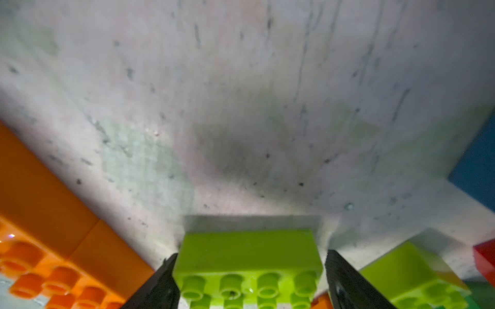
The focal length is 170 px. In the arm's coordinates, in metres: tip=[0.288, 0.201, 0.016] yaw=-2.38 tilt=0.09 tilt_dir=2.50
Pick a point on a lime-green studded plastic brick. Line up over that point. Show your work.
Lime-green studded plastic brick: at (262, 268)
Where the gripper would land: (251, 258)
Offset right in the image: about 0.004 m
Offset up in the image: about 0.018 m (measured parallel to the ground, though from here the point appears below the landing spot)
Image right, in the arm's axes = (cos(yaw), sin(yaw)) = (cos(-2.38), sin(-2.38)) = (-0.724, -0.690)
Image up, in the arm's axes = (-sin(yaw), cos(yaw)) = (0.690, -0.724)
Move = offset right * image right + offset up * image up = 0.004 * (-0.724, -0.690) + 0.018 * (0.690, -0.724) = (0.010, -0.016) m
Target = tip + move = (0.288, 0.201) + (0.010, -0.016) = (0.298, 0.185) m
Length of the move = sqrt(0.010^2 + (-0.016)^2) = 0.019 m
Lined up before moving (within 0.02 m)? 0.019 < 0.02, so yes
